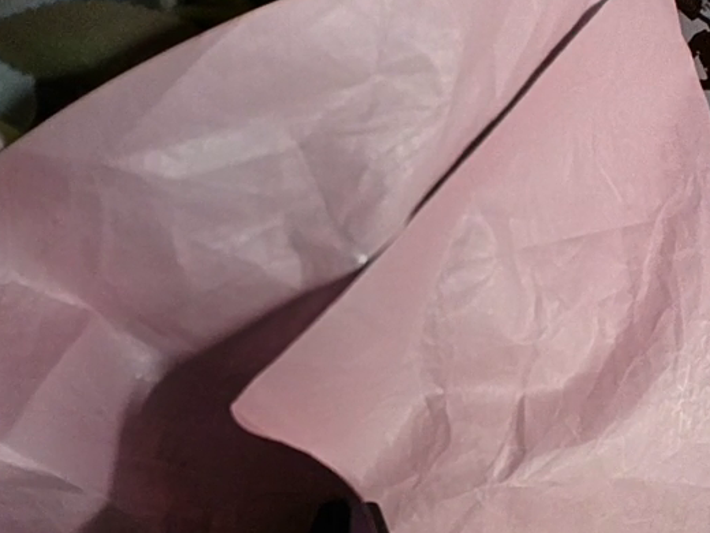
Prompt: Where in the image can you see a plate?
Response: This photo doesn't show any plate.

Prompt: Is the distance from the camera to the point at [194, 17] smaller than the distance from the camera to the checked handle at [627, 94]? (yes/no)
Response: The camera can't see the checked handle from here.

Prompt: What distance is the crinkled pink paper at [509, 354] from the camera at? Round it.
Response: 10 cm.

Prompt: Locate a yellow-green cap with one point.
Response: The camera can't see the yellow-green cap from here.

